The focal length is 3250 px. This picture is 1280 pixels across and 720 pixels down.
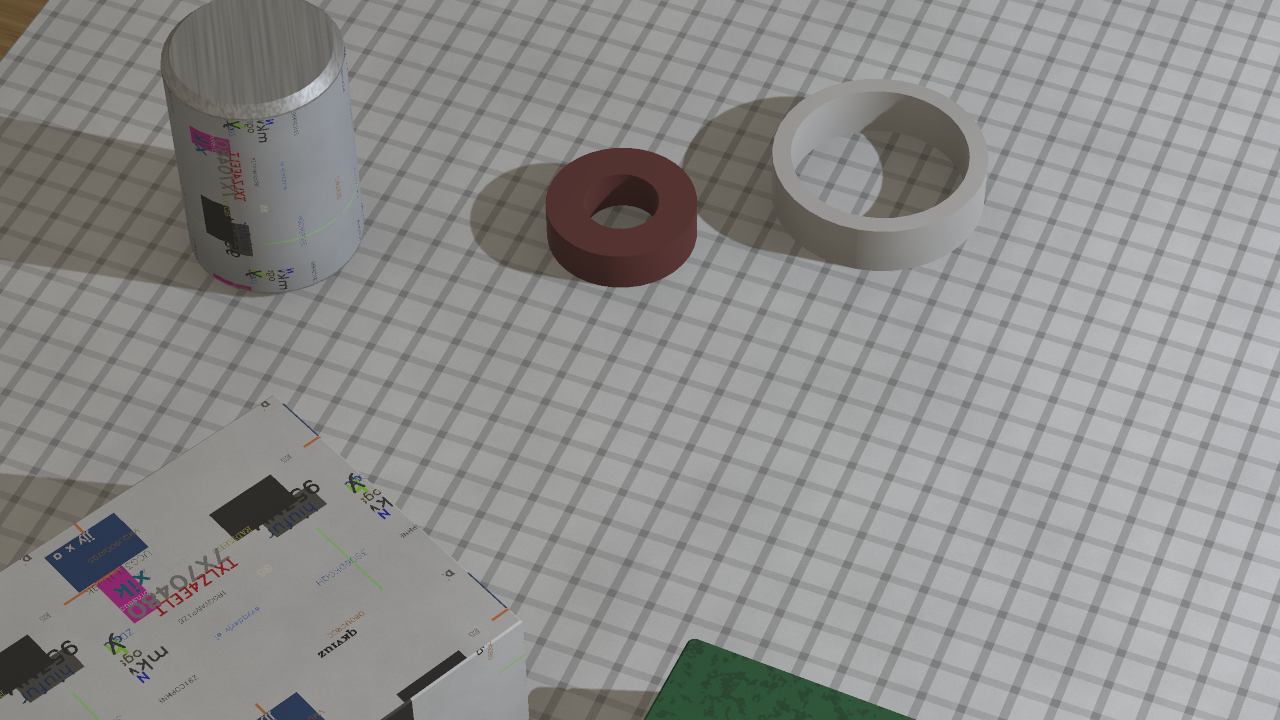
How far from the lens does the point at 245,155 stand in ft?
4.259

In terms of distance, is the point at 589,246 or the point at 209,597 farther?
the point at 589,246

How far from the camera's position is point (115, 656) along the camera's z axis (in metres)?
1.161

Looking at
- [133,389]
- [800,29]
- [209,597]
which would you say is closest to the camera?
[209,597]

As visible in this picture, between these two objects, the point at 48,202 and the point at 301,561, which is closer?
the point at 301,561

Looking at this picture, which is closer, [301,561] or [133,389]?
[301,561]

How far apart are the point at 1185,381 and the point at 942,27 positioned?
22.9 centimetres

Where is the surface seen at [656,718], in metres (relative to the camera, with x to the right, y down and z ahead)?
(0.006, 0.130, 1.177)

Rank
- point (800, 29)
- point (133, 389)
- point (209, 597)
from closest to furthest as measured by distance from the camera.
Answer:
point (209, 597)
point (133, 389)
point (800, 29)

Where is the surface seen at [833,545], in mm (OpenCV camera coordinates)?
(76, 73, 1273)

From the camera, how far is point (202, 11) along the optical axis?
1319mm

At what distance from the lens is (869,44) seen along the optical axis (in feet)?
4.793

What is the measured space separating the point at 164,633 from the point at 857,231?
13.96 inches

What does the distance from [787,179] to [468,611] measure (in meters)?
0.288

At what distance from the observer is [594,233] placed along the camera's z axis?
1.359 metres

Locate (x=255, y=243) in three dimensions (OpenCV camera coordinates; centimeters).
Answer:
(-15.8, -4.8, 133.7)

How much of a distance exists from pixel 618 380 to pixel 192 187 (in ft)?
0.628

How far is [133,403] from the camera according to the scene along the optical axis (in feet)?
4.350

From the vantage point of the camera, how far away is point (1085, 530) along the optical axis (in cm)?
127.6

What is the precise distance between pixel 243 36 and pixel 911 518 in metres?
0.330

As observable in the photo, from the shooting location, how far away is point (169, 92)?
51.09 inches

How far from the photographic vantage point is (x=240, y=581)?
3.880 ft

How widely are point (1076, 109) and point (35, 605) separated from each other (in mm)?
523
